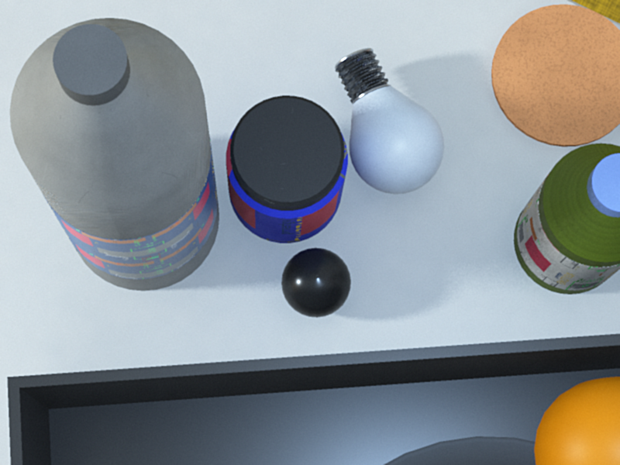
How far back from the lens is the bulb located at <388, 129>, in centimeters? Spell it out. ninety-four centimetres
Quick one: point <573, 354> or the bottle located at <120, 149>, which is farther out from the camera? point <573, 354>
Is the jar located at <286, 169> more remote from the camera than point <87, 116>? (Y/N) Y
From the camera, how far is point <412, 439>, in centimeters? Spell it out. ninety-six centimetres
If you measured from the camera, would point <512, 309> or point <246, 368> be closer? point <246, 368>
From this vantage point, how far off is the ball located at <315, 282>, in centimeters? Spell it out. ninety-four centimetres
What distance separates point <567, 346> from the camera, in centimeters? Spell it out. eighty-five centimetres
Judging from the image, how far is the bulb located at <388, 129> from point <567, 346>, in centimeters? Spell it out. seventeen centimetres
